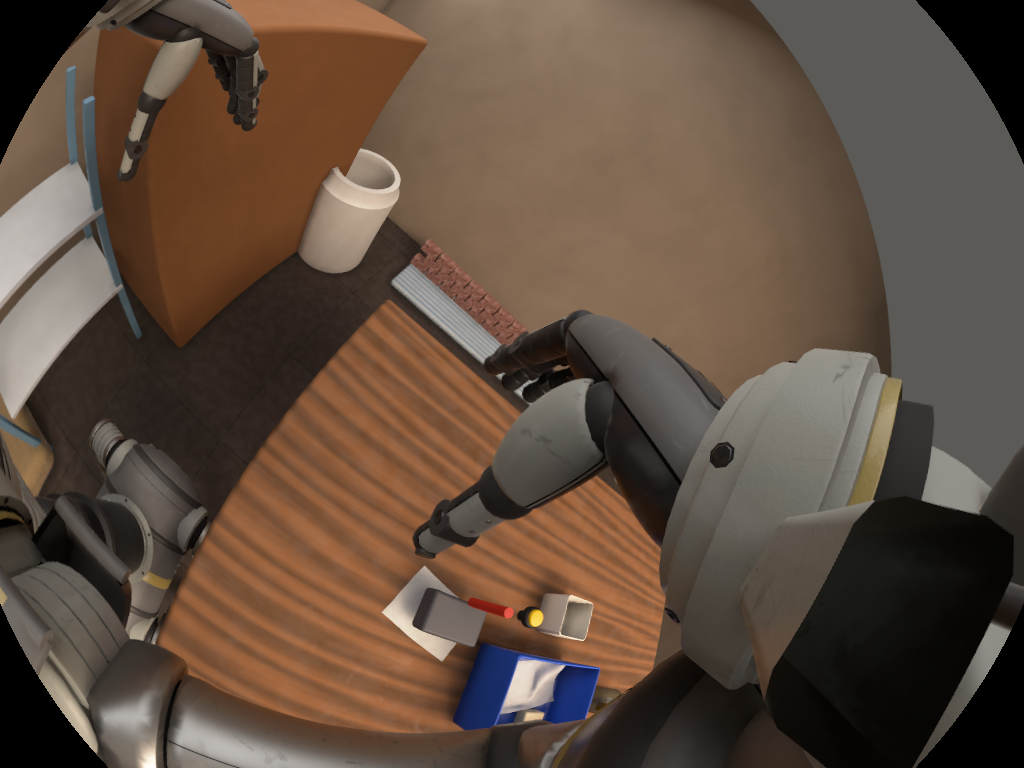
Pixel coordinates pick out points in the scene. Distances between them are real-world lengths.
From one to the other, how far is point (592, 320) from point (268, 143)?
1144 mm

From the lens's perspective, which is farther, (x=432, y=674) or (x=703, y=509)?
(x=432, y=674)

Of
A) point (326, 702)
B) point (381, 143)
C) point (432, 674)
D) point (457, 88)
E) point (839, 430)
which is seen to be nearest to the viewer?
point (839, 430)

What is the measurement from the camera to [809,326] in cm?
153.9

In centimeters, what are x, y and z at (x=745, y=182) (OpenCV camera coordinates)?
(117.3, -101.3, 118.4)

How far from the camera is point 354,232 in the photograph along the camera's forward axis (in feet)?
4.385

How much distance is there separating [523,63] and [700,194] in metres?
1.103

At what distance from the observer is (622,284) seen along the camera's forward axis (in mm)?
1858

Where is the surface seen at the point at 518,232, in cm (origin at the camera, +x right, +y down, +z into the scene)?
(3.8, -88.1, 181.9)

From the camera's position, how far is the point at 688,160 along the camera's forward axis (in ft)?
4.039

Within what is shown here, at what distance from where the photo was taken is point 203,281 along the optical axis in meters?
0.807

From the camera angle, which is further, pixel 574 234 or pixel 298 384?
pixel 574 234

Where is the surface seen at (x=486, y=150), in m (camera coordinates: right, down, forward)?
(-0.137, -1.255, 1.501)

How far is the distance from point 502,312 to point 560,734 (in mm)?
1942

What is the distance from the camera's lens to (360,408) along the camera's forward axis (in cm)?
64.8

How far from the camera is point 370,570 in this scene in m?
0.529

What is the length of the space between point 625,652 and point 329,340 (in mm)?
1787

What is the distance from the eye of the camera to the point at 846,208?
3.199ft

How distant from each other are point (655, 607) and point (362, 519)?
1175 millimetres

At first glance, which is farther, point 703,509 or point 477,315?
point 477,315

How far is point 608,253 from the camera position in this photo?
1748 millimetres

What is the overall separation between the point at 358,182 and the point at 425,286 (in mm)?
732

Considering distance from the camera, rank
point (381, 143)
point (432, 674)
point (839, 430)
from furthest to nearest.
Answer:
point (381, 143) → point (432, 674) → point (839, 430)
